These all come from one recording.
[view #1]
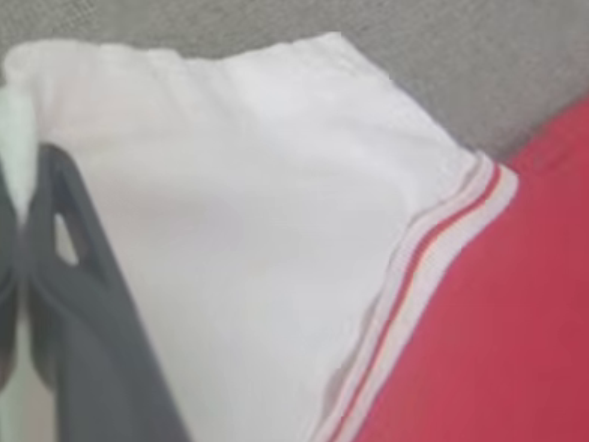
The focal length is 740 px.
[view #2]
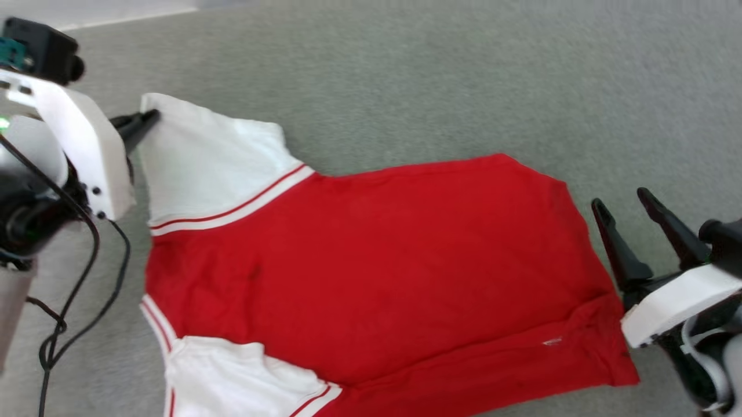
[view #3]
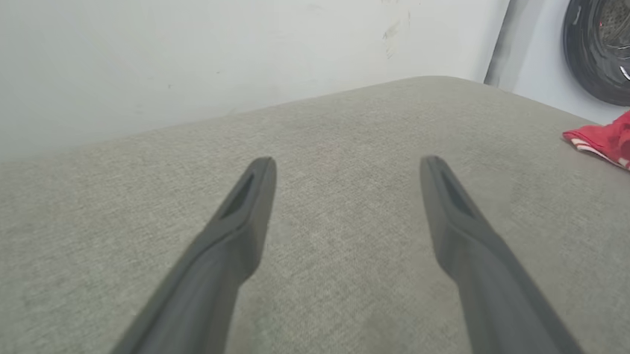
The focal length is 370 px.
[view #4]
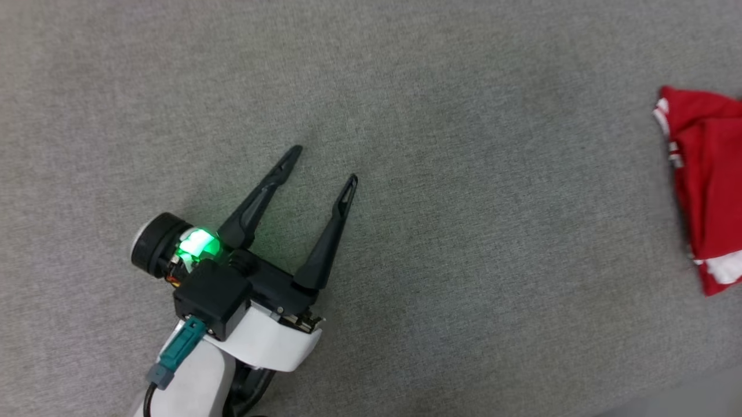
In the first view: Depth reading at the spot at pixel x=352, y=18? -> 24.7cm
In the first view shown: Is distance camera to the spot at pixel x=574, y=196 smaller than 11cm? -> Nope
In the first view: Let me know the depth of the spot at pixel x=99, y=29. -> 21.3cm
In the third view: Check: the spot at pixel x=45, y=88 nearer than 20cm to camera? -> Nope
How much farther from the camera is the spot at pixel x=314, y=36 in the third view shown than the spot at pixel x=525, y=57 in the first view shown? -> 33.3cm
